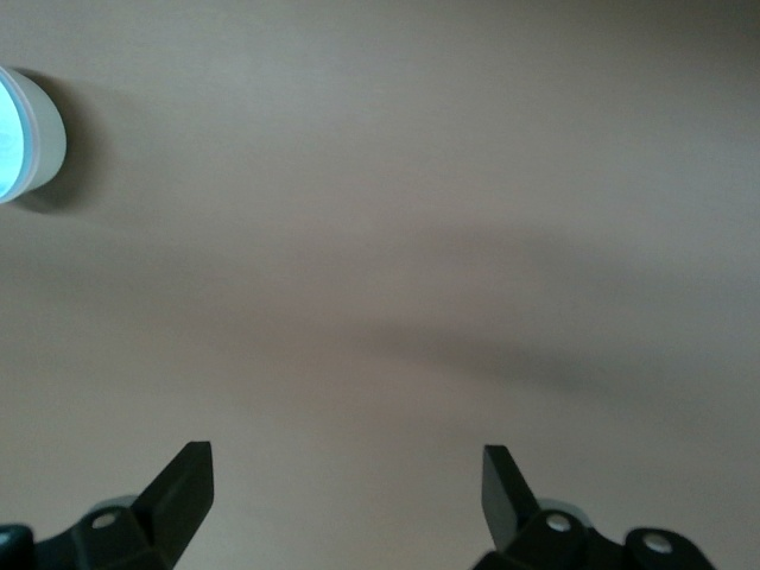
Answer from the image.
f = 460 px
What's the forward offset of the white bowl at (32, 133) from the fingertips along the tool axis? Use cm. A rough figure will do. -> 21cm
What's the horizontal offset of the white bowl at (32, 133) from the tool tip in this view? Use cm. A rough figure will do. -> 26cm left
